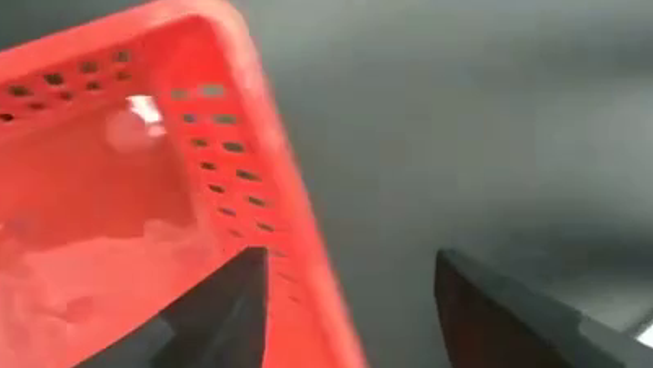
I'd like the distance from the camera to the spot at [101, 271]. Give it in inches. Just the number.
6

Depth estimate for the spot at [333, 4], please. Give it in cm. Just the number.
17

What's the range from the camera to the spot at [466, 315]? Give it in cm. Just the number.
9

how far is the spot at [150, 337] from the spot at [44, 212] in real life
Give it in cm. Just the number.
9

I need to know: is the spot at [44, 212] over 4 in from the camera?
yes

